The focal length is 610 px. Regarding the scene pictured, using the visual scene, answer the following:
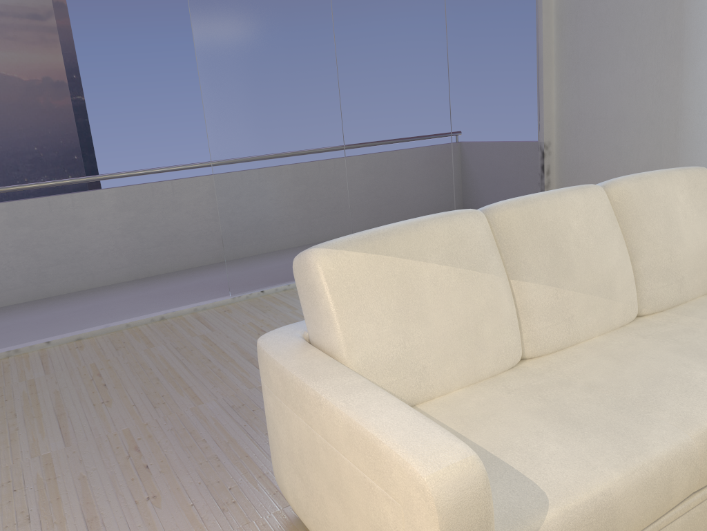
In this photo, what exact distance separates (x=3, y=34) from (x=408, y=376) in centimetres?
930

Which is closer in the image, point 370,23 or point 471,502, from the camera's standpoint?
point 471,502

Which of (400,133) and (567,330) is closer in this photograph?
(567,330)

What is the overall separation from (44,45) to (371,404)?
32.7 feet

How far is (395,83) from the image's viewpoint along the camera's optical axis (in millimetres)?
4562

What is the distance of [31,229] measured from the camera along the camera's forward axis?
14.6 ft

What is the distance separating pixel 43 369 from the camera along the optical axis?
326cm

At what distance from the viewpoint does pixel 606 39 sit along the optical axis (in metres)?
4.83

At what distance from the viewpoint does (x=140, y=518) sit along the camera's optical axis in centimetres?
194

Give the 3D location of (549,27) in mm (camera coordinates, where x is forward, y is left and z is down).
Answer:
(5210, -1666, -2024)

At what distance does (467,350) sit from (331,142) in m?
2.87

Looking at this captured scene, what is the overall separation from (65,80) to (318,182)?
7.22m

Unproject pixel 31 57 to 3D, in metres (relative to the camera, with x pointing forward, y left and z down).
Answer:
(9.06, 4.77, -3.08)

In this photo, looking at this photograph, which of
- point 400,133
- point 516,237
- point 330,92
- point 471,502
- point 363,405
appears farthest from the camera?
point 400,133

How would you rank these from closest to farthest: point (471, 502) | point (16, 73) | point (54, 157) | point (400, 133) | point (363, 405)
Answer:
point (471, 502)
point (363, 405)
point (400, 133)
point (16, 73)
point (54, 157)

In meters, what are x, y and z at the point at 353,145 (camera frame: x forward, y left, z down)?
(4.46, 0.00, -0.87)

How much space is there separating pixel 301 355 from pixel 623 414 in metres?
0.84

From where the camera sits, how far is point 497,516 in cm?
123

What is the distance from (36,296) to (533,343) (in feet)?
12.9

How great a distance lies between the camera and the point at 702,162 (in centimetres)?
438

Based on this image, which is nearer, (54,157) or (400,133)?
(400,133)

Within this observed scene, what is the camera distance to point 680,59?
4.36 meters

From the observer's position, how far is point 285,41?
407cm
